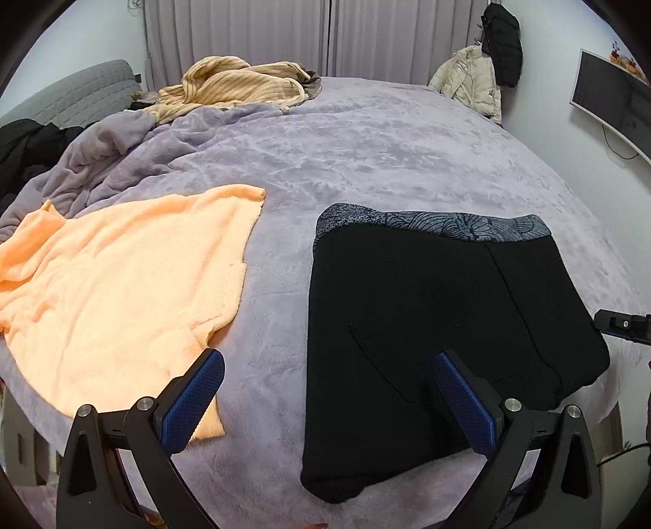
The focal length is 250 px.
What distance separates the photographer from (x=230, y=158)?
1.323 ft

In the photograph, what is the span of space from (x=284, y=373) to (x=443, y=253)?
152mm

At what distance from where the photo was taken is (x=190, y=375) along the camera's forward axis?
8.2 centimetres

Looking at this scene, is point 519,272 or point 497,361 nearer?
point 497,361

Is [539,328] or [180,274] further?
[180,274]

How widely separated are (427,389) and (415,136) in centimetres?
55.1

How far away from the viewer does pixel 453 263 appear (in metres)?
0.176

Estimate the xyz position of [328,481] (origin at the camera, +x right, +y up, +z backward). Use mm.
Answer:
(0, -107, -100)

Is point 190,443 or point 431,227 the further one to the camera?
point 431,227

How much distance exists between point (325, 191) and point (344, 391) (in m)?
0.278

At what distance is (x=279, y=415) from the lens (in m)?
0.155

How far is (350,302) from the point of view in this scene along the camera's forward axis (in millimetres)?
155

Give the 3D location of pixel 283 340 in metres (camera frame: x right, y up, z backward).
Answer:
(-0.035, -0.050, -0.194)

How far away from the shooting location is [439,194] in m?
0.340

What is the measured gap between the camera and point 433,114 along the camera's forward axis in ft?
2.268

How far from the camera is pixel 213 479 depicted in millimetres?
122

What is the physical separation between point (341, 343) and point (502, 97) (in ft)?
7.462

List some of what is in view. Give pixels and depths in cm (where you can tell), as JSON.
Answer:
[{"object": "tan ribbed garment", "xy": [236, 88], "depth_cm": 63.6}, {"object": "monitor", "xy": [610, 102]}, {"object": "grey leaf-patterned waistband", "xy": [440, 224], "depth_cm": 20.0}, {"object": "lilac bed cover", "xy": [366, 143], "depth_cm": 44.4}, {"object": "bunched lilac blanket", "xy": [106, 159]}, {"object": "black pants", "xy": [427, 326], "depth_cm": 14.6}]
